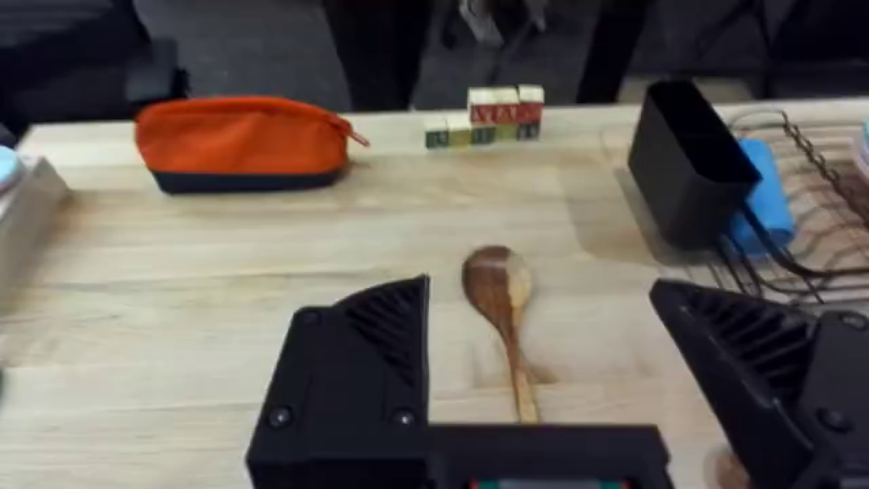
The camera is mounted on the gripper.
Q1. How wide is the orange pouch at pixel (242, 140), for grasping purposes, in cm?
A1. Roughly 10.6 cm.

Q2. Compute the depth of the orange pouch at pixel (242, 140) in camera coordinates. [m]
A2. Roughly 0.549 m.

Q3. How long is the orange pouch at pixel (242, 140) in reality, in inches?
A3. Roughly 10.0 in.

